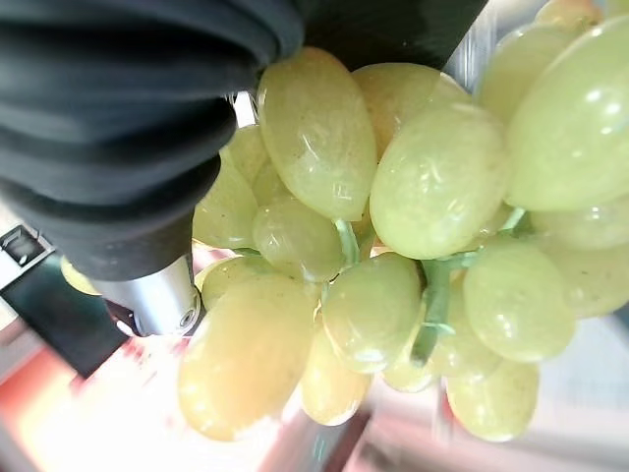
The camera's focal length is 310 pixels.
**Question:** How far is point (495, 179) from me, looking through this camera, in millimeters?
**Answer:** About 63 mm

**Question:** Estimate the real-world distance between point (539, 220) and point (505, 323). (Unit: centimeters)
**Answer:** About 2.7 cm

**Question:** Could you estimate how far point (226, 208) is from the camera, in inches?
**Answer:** About 4.0 in

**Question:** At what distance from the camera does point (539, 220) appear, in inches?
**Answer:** About 3.1 in

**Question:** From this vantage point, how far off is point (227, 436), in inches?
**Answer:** About 3.1 in

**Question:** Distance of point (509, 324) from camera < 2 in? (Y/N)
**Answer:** N

